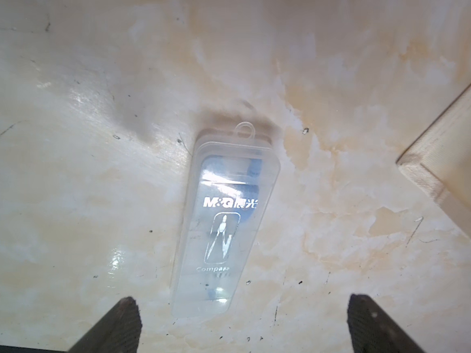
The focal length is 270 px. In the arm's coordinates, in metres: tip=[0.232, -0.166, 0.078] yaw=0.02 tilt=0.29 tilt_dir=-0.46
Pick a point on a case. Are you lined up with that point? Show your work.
Case: at (223, 218)
Where the gripper would land: (212, 208)
Gap right in the picture: about 0.006 m
Gap up in the picture: about -0.009 m
Picture right, in the arm's axes = (cos(yaw), sin(yaw)) = (cos(0.02), sin(0.02)) = (1.000, 0.020)
Picture up, in the arm's axes = (-sin(yaw), cos(yaw)) = (-0.020, 1.000)
Move = gap right * picture right + gap up * picture up = 0.006 * (1.000, 0.020) + (-0.009) * (-0.020, 1.000) = (0.006, -0.009) m
Target = tip + move = (0.232, -0.166) + (0.006, -0.009) = (0.238, -0.175) m
Distance to move = sqrt(0.006^2 + (-0.009)^2) = 0.011 m
Lined up (within 0.02 m)? 0.011 < 0.02, so yes
